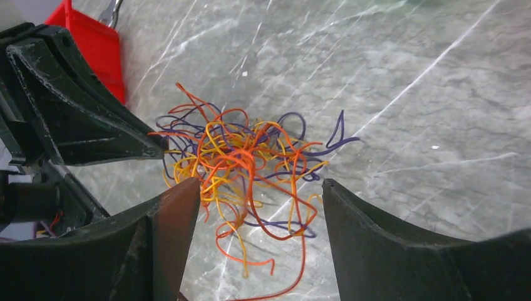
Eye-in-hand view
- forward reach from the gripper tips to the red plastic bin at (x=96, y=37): 308 millimetres
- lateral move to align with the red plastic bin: left: 258 millimetres
